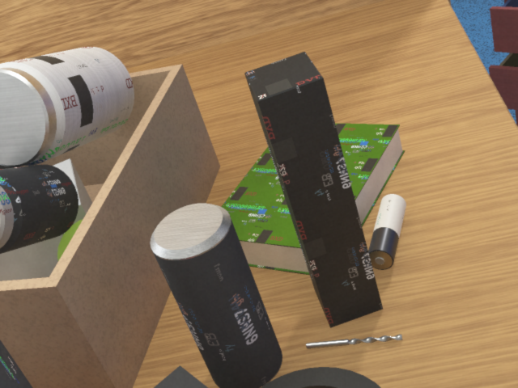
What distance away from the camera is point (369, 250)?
58.0cm

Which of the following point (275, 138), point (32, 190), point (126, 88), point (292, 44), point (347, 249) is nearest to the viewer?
point (275, 138)

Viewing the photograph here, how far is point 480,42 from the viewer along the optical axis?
2.647m

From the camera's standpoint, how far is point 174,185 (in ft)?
2.184

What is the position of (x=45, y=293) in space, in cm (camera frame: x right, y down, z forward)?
(-13.8, 6.4, 48.6)

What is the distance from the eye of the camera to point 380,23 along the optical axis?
37.37 inches

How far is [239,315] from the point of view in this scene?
482 millimetres

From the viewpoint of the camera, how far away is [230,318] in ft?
1.574

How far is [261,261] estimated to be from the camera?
0.625m

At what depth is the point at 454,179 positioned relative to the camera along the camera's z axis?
2.140 feet

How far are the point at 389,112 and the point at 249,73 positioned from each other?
1.072ft

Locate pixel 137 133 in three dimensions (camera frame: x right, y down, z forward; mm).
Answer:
(-100, -50, 620)

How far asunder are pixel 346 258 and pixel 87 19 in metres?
0.645

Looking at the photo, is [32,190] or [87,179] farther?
[87,179]

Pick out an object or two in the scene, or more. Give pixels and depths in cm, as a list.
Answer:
- box [316,185]: 48.2 cm

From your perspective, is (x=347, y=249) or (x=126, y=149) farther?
(x=126, y=149)

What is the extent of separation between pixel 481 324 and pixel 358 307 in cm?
8.6

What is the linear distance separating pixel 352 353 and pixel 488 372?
93 millimetres
